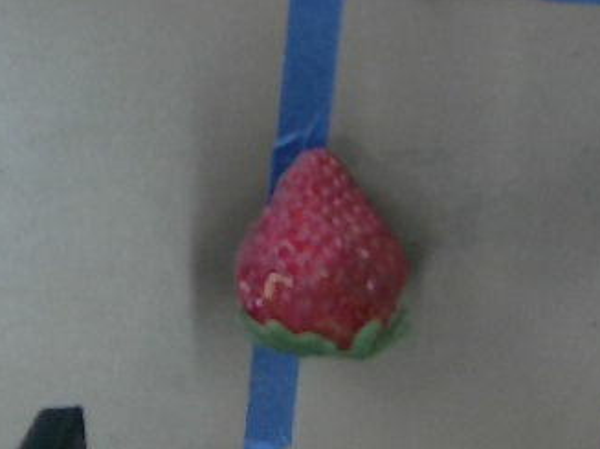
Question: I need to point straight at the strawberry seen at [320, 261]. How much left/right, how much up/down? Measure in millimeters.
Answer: 5 mm left / 35 mm up

